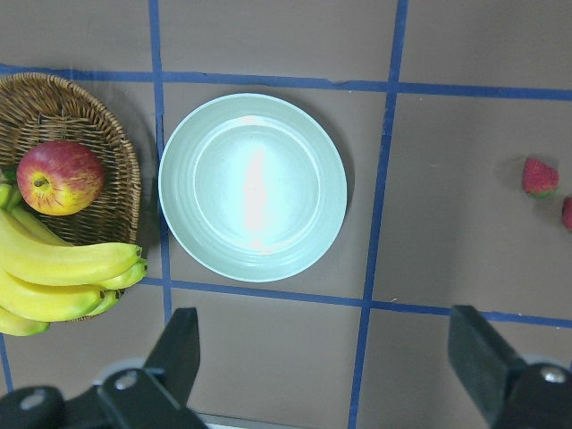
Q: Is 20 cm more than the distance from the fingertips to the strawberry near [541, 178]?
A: Nope.
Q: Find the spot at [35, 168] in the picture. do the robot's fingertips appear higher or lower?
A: Lower.
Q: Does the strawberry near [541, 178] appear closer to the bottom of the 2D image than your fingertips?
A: Nope.
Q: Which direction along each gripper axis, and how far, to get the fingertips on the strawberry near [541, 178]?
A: 21.6 cm right, 2.2 cm up, 24.7 cm forward.
